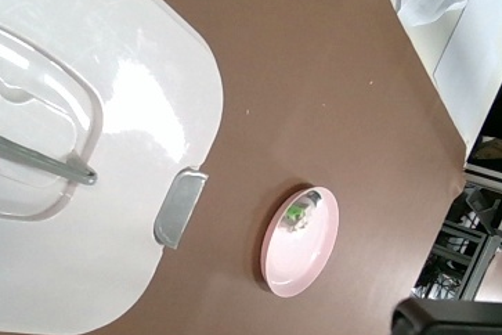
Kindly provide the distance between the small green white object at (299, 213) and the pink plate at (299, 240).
4.7 centimeters
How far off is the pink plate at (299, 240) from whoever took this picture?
81.4 centimeters
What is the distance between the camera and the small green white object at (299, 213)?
78.7 centimeters
